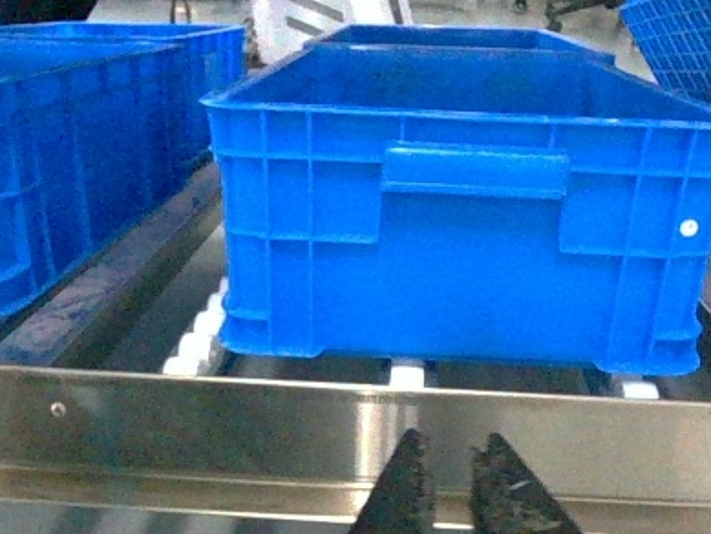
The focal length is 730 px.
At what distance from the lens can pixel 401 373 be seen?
1.524 ft

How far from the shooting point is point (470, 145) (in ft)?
1.350

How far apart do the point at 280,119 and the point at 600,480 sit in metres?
0.280

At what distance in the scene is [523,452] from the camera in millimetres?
418

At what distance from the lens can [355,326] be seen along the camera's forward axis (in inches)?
18.34

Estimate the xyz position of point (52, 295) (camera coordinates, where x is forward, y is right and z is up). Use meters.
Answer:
(0.584, -0.239, -0.023)

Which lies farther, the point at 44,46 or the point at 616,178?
the point at 44,46

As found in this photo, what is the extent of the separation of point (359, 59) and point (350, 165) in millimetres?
434

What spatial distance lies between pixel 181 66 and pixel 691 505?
71.8cm

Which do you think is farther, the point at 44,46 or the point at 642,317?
the point at 44,46

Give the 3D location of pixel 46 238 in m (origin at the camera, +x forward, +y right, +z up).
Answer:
(0.566, -0.235, 0.021)

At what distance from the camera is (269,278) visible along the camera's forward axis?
450 millimetres

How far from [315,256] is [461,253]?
0.290ft

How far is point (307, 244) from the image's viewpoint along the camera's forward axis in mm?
443

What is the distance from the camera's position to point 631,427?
0.409 meters

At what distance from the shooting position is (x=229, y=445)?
0.431 meters
